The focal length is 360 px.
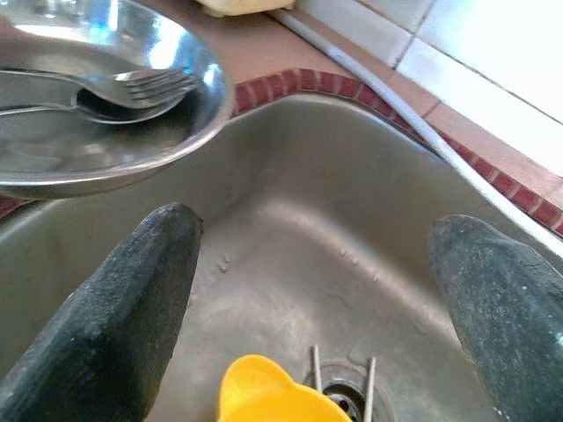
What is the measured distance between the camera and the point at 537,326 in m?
0.060

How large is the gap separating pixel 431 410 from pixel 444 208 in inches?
7.14

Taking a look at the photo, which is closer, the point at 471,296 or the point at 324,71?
the point at 471,296

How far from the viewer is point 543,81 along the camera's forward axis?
11.78 inches

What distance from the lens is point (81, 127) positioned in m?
0.173

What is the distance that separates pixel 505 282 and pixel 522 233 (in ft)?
0.817

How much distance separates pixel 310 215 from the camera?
37.3 centimetres

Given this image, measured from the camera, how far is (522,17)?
0.287 meters

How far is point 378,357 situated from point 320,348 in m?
0.059

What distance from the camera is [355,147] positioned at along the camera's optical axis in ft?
1.031

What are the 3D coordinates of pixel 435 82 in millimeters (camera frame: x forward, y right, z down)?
(342, 154, -120)

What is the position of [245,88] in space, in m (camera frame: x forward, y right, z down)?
(0.256, -0.023, -0.085)

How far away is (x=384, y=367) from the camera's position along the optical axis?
1.070 feet

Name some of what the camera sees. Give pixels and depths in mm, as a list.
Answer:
- sink [290,219]: 373 mm

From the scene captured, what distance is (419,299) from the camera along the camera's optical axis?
1.169ft

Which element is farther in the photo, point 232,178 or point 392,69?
point 392,69

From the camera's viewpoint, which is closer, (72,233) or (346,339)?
(72,233)

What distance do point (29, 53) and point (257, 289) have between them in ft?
0.796
